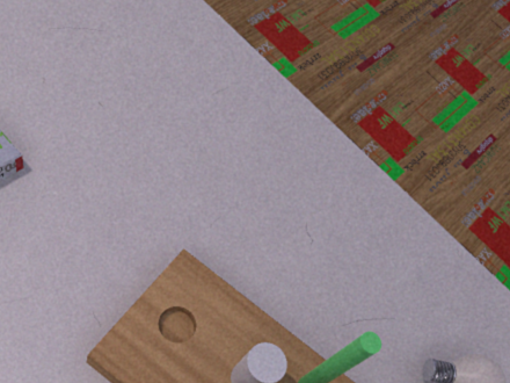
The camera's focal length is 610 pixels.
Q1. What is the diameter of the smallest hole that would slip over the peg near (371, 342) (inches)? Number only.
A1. 0.3

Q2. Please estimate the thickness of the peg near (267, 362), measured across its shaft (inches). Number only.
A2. 0.7

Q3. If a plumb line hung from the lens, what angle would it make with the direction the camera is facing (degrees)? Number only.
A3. 35

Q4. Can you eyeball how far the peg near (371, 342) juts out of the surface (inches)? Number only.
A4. 2.7

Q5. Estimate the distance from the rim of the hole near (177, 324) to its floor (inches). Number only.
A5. 0.2

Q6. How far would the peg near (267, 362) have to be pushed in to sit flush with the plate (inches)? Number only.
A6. 1.1

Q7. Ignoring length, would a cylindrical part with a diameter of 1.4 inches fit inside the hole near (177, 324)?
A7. No.

